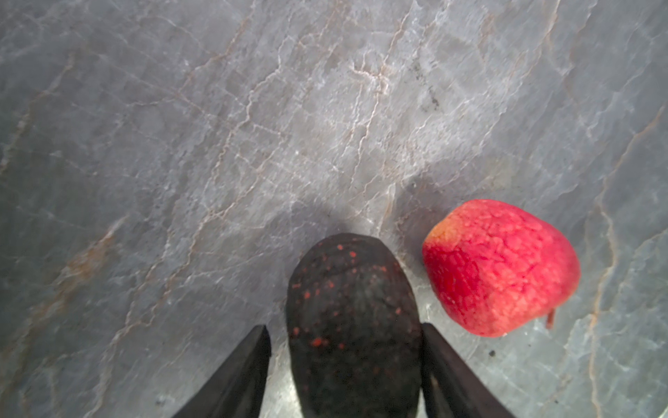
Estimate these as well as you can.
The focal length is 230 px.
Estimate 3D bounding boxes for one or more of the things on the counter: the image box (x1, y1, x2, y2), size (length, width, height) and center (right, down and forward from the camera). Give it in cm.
1. red wrinkled fruit: [422, 200, 580, 337]; [4.3, 3.6, 5.3]; [5.7, 1.9, 10.0] cm

